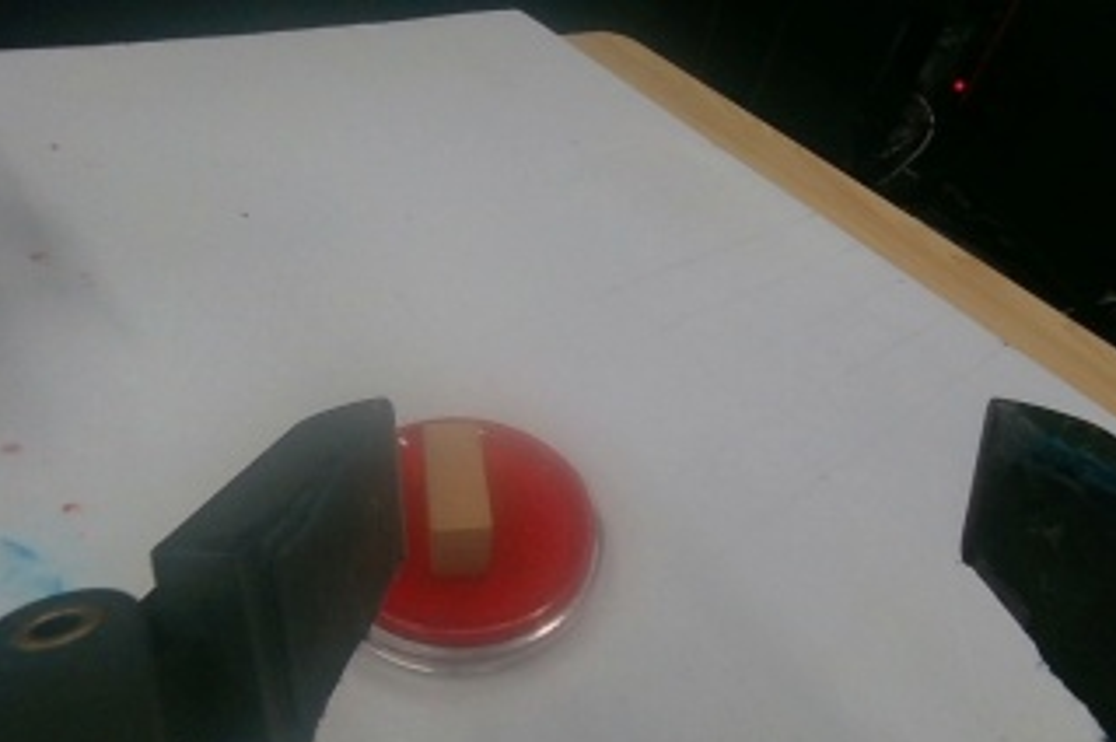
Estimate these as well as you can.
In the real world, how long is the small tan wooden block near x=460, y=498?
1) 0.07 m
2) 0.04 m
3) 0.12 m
2) 0.04 m

